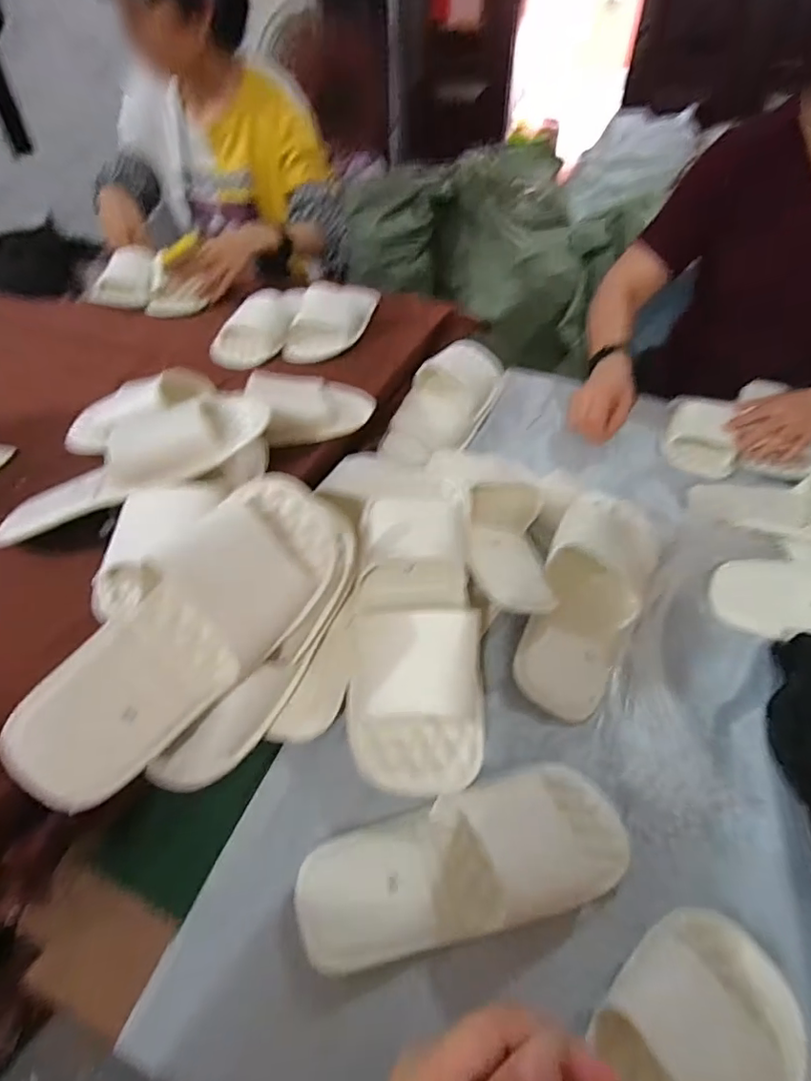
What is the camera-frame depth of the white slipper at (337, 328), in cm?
83.5
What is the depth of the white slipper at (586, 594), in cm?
56.1
